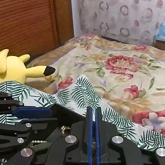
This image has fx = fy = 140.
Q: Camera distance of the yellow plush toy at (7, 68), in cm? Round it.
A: 65cm.
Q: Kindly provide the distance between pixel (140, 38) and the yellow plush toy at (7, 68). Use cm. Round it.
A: 174cm.
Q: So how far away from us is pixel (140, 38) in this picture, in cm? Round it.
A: 179cm.
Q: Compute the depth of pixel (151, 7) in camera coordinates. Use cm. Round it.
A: 147cm.
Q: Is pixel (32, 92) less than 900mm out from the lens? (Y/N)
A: Y.
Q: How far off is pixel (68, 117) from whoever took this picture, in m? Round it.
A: 0.23m.
